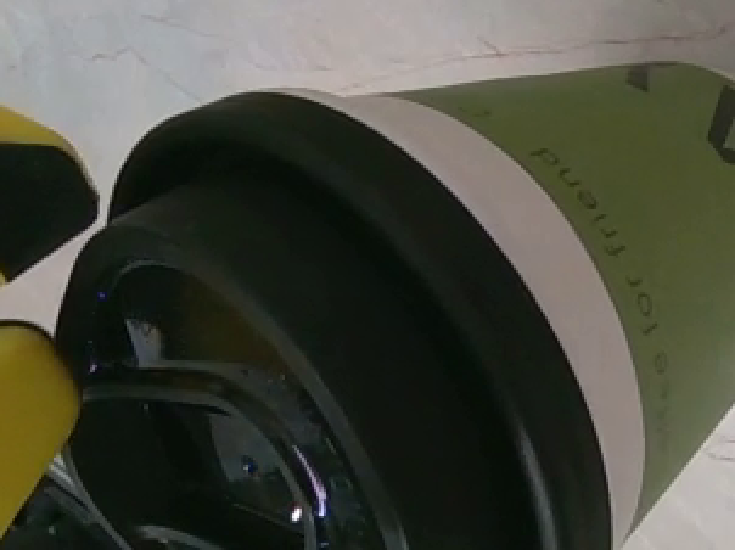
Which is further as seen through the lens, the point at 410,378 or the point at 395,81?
the point at 395,81

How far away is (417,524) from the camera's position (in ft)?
0.318

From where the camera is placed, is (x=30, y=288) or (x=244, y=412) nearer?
(x=244, y=412)

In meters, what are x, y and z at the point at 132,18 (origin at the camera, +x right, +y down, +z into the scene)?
(-0.079, -0.088, 0.343)

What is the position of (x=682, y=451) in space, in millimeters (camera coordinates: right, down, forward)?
(43, 24, 125)

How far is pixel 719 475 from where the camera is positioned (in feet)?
0.730

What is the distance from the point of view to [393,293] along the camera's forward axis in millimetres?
103

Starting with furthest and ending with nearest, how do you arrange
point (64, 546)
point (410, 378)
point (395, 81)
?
point (64, 546) > point (395, 81) > point (410, 378)

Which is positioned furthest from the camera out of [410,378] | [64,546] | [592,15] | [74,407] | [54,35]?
[64,546]

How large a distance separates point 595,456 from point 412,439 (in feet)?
0.069

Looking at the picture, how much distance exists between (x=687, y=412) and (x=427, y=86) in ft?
0.485

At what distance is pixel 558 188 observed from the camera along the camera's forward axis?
0.115m

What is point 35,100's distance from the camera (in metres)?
0.414

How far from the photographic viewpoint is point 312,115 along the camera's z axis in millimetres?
111

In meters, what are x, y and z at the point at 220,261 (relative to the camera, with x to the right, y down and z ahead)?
(-0.015, -0.001, 0.104)

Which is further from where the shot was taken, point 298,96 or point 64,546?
point 64,546

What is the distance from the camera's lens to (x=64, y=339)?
0.138 m

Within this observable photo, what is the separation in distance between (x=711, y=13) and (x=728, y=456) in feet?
0.338

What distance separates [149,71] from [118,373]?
23.3 cm

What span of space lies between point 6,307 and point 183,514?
0.395 m

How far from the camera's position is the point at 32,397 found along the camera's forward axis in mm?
126

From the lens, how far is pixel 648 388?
11.3 cm

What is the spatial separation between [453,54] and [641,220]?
13.0 cm
